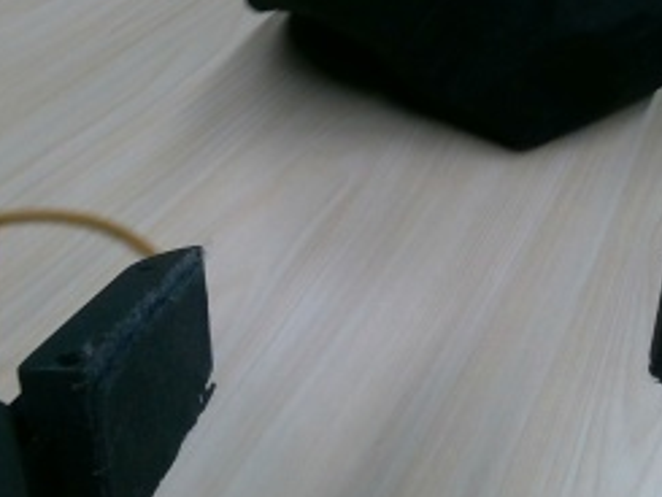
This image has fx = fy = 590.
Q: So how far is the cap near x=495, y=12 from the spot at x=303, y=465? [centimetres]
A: The distance is about 22.1 centimetres.
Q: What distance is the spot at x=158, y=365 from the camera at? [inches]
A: 3.2 inches, roughly.
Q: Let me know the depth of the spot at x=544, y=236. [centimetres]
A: I'd estimate 27.1 centimetres.
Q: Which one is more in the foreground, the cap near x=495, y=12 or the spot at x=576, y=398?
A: the spot at x=576, y=398
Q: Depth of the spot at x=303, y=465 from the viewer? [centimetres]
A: The camera is 21.0 centimetres from the spot at x=303, y=465.
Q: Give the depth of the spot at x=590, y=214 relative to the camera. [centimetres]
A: Its depth is about 27.9 centimetres.
